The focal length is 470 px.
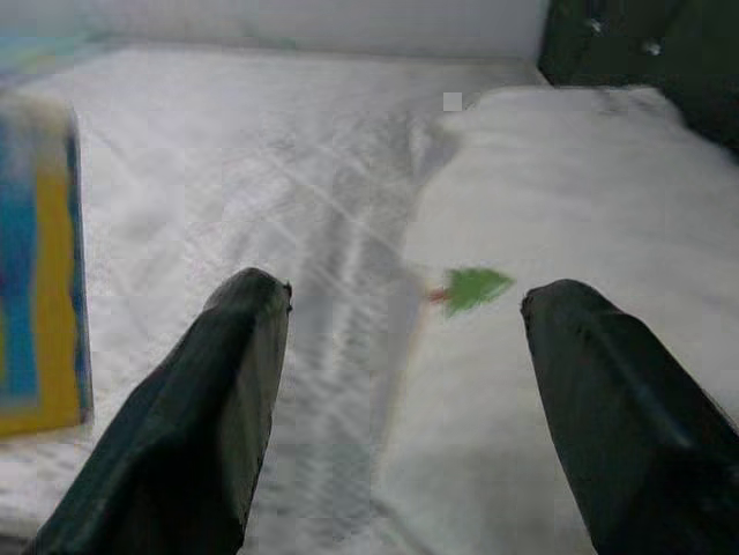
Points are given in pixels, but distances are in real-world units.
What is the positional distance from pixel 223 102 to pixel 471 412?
0.931m

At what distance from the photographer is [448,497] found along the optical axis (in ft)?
0.838

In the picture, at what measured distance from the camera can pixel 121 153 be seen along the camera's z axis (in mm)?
777

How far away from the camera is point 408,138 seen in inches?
33.29

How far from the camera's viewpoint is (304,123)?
897 mm

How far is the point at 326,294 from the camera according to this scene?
49.7cm

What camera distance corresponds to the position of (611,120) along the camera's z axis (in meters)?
0.421

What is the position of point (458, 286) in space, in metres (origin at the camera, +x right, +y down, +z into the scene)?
(0.060, 0.008, 0.312)

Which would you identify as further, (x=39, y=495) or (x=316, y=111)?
(x=316, y=111)

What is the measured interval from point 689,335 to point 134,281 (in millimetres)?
490

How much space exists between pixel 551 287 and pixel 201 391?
7.0 cm

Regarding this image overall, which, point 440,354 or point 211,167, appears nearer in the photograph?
point 440,354

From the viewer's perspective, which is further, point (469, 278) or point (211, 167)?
point (211, 167)

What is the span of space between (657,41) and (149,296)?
28.14 inches

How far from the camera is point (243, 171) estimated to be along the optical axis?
2.373 ft

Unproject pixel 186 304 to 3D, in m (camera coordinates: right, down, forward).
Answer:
(-0.182, 0.031, 0.475)

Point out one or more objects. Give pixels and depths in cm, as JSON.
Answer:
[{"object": "white pillow", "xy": [576, 230], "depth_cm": 30.3}]

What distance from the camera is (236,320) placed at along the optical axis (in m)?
0.074
